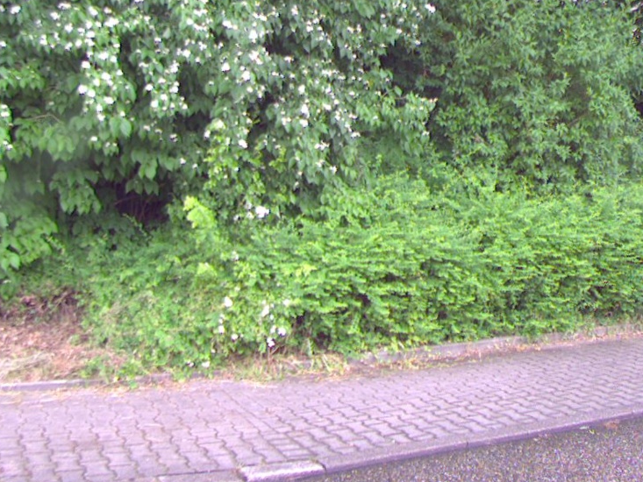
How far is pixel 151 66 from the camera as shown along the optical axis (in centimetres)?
657

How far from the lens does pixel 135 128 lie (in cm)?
679

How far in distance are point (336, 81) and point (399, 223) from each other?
1.45 meters

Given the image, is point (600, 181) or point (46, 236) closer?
point (46, 236)

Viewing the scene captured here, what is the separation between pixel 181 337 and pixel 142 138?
1.60m

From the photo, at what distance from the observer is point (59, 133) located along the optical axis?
650cm

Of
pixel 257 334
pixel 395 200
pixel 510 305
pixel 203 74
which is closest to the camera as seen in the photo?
pixel 257 334

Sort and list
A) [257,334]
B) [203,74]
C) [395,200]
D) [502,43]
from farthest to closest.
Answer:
[502,43] → [395,200] → [203,74] → [257,334]

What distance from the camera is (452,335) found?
26.0 feet

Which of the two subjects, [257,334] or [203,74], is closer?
[257,334]

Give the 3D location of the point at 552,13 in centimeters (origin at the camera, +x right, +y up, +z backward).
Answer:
(249, 237, -935)

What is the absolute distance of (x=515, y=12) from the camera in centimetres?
865

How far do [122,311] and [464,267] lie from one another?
3.01m

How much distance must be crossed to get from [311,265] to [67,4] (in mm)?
2687

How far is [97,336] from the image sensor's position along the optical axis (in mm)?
6583

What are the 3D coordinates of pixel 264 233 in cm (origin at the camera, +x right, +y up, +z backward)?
(-47, 6, -712)

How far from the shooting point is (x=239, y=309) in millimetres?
6656

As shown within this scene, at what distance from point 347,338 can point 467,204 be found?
2083mm

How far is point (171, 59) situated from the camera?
21.9 feet

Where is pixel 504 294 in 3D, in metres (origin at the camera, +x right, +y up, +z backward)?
(1.77, -0.50, -8.48)

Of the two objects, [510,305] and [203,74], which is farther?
[510,305]

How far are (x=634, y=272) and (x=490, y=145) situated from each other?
1891 mm

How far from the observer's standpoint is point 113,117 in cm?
643
